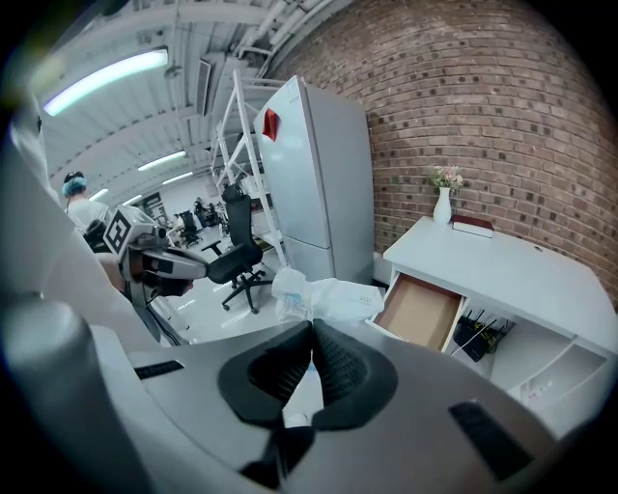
Along the camera's viewing axis, pixel <358, 237> is 1.036 m out.
Pixel <380, 184> is at a depth of 1.027 m.
The distance between the lens and pixel <269, 193> is 1.158 m.
Pixel <311, 229> appears at a camera distance of 0.861 m.
Behind pixel <446, 248>, at a greater camera distance, sits pixel <269, 255>, by 1.573 m.
Between pixel <311, 229> and pixel <380, 184>, the distance is 0.683 m.
The actual distance between pixel <269, 255> and pixel <269, 193> is close to 1.124 m.
Pixel <225, 122> appears at a camera distance of 1.138 m.
